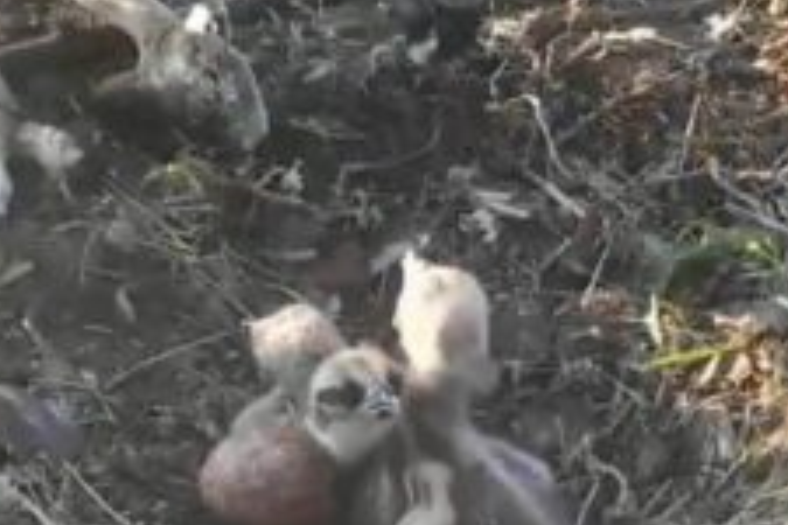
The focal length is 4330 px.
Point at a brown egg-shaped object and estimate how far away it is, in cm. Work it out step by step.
Position in the image: (271, 484)
Endpoints: (204, 463), (334, 509)
Apparent size = sqrt((334 - 204)**2 + (509 - 463)**2) = 138 px
Actual size ~ 4.9 cm
Distance = focal length * actual size / apparent size = 4330 * 4.9 / 138 = 153.7 cm
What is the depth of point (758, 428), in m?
1.54
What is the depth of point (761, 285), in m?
1.55
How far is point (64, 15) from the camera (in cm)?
167.8
